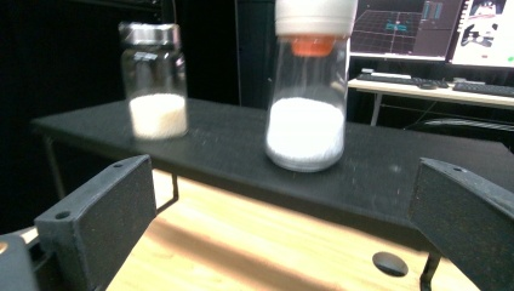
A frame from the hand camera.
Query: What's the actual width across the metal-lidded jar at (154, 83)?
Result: 5.6 centimeters.
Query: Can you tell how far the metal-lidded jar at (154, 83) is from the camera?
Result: 23.2 centimeters.
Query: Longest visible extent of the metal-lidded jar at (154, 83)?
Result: 10.0 centimeters.
